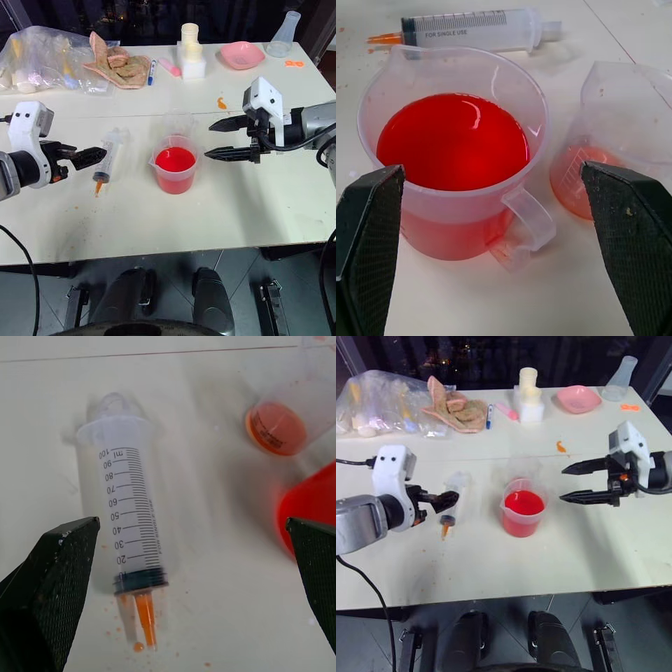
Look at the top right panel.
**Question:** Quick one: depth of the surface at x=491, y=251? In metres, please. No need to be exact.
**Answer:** 0.23 metres

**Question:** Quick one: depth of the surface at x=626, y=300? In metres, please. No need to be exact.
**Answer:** 0.08 metres

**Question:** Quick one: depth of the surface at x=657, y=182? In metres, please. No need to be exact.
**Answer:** 0.08 metres

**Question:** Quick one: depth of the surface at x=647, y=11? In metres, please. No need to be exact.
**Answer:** 0.42 metres

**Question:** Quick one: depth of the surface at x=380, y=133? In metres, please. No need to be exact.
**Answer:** 0.17 metres

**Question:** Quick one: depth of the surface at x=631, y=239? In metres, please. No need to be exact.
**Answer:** 0.08 metres

